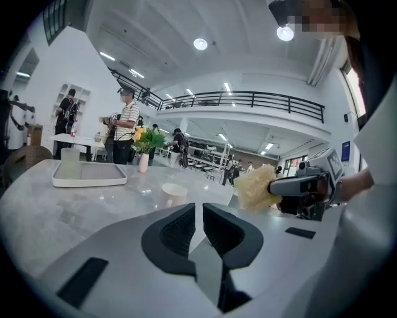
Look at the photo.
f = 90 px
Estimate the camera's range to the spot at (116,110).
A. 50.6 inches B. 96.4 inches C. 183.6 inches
B
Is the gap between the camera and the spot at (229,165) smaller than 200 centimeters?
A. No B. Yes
A
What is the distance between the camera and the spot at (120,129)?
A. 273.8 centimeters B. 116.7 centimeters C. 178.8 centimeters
B
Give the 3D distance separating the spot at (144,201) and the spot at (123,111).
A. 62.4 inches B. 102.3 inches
A
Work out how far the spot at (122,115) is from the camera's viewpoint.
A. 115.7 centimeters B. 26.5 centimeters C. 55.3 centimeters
A
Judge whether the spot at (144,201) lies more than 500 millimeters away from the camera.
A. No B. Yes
A
